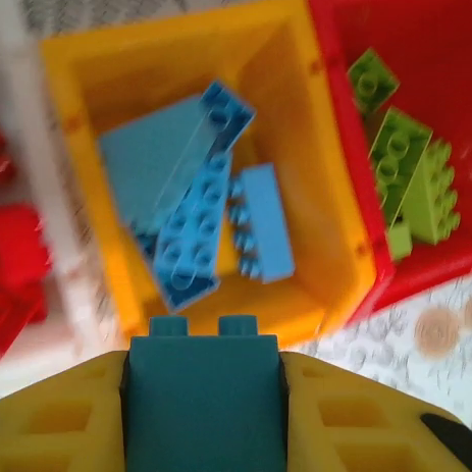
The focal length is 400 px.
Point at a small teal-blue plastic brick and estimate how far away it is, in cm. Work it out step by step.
Pixel: (261, 240)
Endpoints: (246, 170), (270, 281)
Span in the image = √((270 − 246)² + (281 − 170)²) = 114 px
Real span ≈ 6.4 cm
Depth = focal length × real span / span in the image = 400 × 6.4 / 114 = 22.5 cm
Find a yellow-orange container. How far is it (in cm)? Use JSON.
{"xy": [109, 74], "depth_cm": 17.7}
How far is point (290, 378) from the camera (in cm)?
7.8
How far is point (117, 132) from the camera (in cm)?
16.8
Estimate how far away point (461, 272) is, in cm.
24.9
